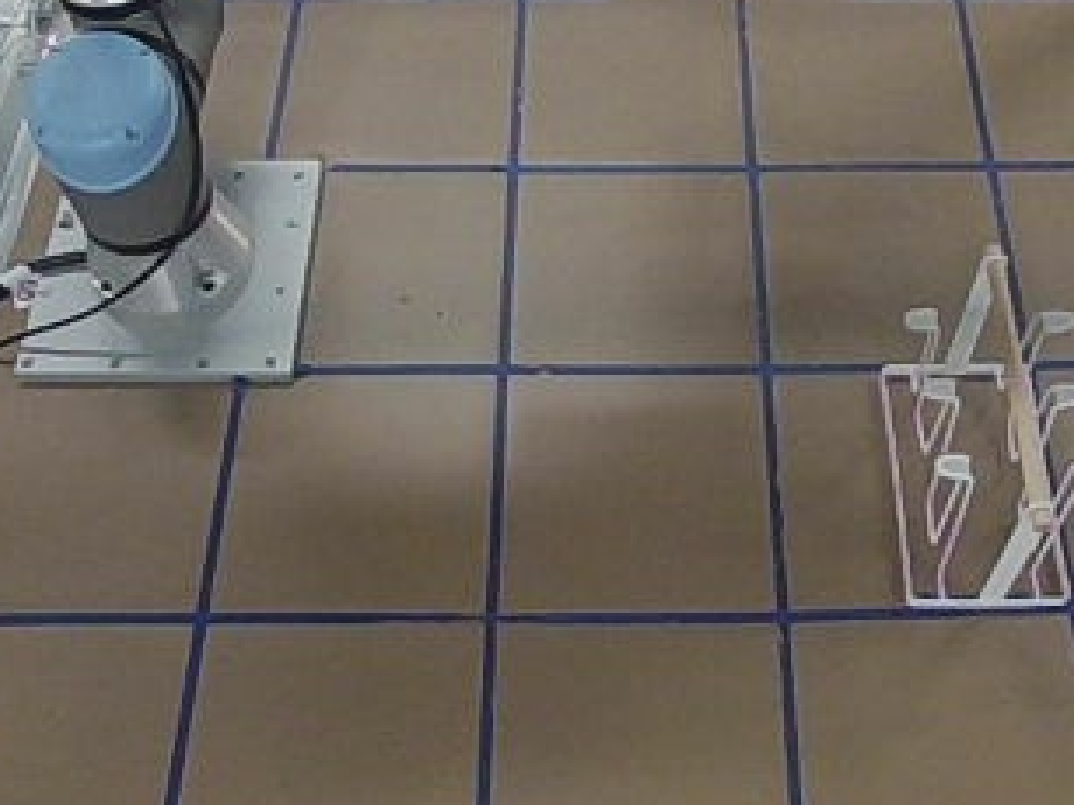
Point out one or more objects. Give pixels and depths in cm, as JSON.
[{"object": "white wire cup rack", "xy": [981, 498], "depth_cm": 111.0}]
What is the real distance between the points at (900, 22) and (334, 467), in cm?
77.3
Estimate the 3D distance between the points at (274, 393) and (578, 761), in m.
0.44
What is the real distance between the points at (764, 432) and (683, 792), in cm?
32.6
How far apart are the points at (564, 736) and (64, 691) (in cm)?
40.2
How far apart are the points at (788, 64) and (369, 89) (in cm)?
44.1
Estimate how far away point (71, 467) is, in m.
1.13
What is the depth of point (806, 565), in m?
1.08
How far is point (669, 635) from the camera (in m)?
1.05
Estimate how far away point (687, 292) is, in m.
1.22
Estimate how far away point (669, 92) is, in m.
1.35
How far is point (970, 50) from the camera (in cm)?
137.5
